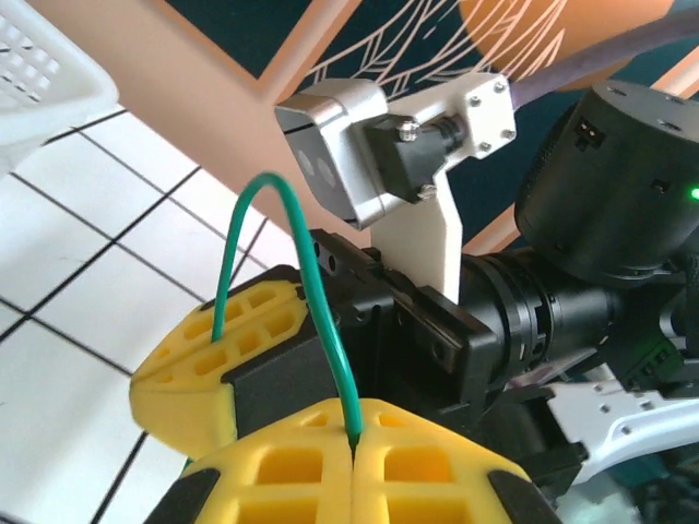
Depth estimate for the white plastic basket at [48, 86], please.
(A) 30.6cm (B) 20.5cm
A

